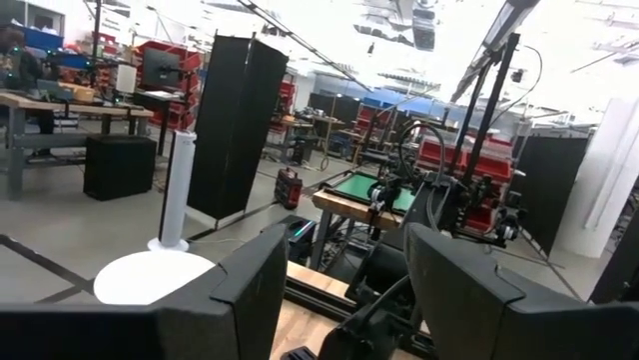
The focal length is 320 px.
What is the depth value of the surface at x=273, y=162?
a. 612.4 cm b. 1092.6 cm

a

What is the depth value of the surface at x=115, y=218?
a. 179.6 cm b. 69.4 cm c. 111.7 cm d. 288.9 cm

d

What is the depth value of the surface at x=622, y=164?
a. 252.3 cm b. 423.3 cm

b

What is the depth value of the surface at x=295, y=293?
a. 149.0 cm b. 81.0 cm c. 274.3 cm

b

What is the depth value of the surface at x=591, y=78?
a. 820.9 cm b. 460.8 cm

b

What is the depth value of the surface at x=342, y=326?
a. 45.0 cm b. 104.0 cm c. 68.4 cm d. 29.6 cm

d

